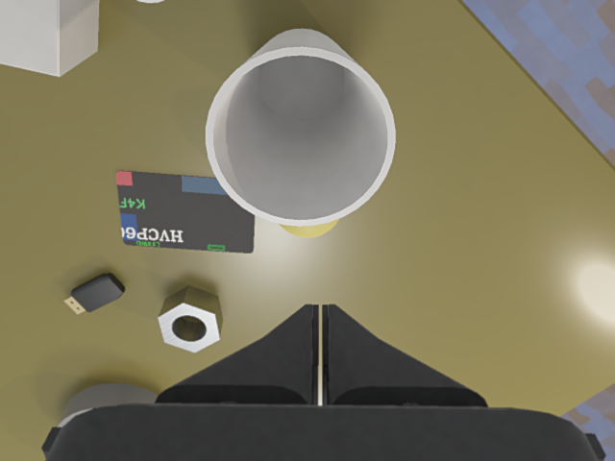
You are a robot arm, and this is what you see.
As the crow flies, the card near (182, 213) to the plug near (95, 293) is nine centimetres.
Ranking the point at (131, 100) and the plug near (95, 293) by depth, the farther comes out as the plug near (95, 293).
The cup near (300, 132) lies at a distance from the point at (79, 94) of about thirteen centimetres.
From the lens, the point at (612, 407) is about one hundred seventy-six centimetres away.
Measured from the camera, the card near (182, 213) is thirty-four centimetres away.
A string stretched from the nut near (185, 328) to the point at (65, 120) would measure sixteen centimetres.
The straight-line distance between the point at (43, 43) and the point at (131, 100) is seven centimetres.
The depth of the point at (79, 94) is thirty centimetres.
